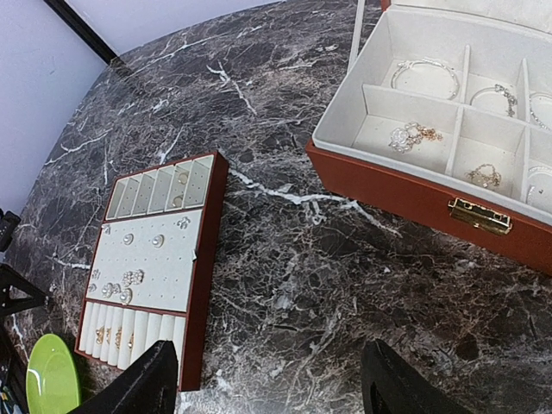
> In this picture, how far from the camera is the gold clasp? In centimeters, please. Digits only.
12.7
> How far left/right must the TCP travel to sit in line with the gold clasp? In centimeters, please. Digits only. Positive means right.
+11.2
